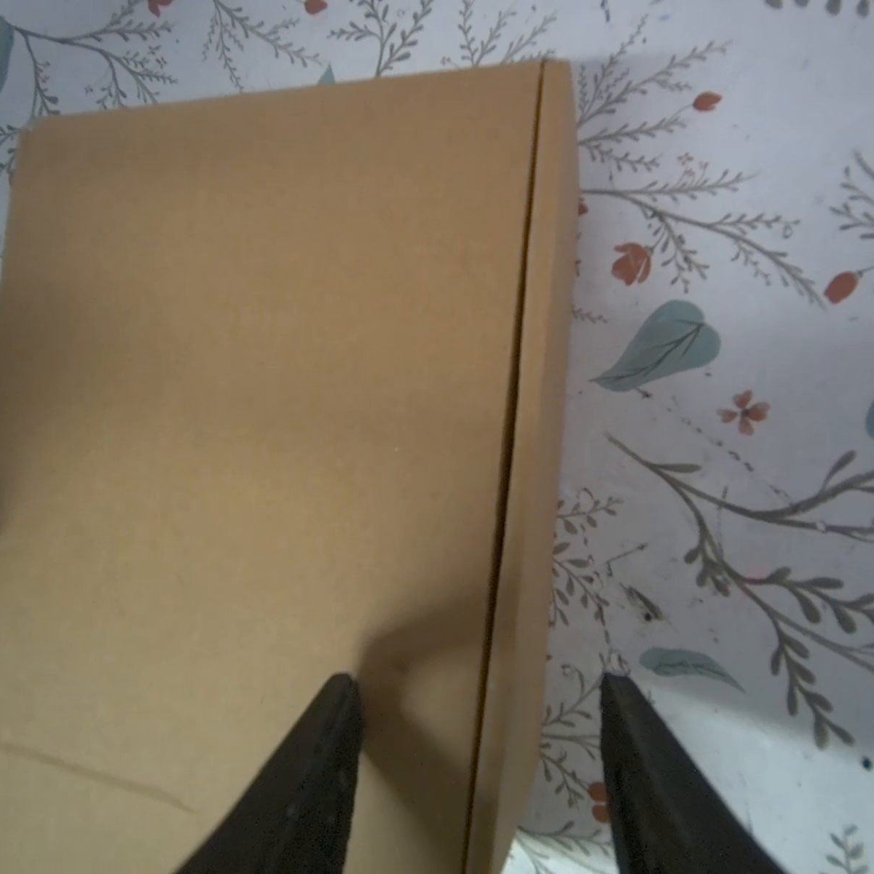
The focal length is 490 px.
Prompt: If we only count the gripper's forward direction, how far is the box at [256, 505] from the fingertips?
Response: 0.9 inches.

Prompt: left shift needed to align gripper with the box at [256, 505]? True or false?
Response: True.

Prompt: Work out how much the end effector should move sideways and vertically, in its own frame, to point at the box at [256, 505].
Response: 1.9 inches to the left; 1.1 inches up.

